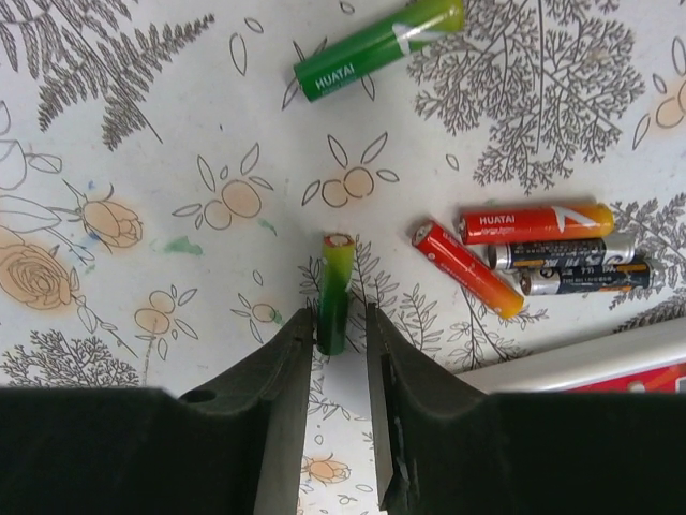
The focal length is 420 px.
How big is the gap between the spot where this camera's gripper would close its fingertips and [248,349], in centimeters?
3.9

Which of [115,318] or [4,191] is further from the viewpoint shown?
[115,318]

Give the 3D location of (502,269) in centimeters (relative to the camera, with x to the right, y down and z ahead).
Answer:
(5.0, 0.2, 13.4)

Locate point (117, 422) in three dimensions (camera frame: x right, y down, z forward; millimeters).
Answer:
(-17, 12, 32)

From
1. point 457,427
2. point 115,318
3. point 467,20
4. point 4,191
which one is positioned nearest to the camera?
point 457,427

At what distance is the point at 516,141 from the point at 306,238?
70mm

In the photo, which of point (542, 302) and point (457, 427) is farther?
point (542, 302)

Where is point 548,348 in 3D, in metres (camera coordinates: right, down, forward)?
(0.077, 0.032, 0.156)

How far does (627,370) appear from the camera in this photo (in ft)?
0.460

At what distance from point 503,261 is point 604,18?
0.068 metres

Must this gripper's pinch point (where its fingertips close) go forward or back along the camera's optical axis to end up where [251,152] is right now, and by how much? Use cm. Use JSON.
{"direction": "back", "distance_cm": 2.5}

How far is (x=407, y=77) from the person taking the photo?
0.114 m

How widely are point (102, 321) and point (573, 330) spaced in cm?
17.3

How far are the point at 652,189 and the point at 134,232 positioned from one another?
0.163 m

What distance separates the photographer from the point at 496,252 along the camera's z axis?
0.422 ft

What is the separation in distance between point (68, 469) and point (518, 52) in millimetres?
125

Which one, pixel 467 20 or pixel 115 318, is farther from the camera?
pixel 115 318

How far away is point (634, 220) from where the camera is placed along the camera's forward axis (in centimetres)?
13.2

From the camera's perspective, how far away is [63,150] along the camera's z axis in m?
0.125

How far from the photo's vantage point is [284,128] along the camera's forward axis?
0.120m

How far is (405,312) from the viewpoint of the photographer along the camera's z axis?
15.0 cm

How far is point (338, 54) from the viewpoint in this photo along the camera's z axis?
104mm

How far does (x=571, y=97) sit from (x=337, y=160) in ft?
0.221

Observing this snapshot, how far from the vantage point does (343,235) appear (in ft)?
0.447

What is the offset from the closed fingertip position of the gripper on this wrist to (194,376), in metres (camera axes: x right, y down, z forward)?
(-0.058, 0.026, 0.018)

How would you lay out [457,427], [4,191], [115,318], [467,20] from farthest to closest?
[115,318] > [4,191] > [467,20] > [457,427]

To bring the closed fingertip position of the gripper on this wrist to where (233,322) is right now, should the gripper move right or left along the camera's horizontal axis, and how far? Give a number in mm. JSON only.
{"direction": "left", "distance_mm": 39}
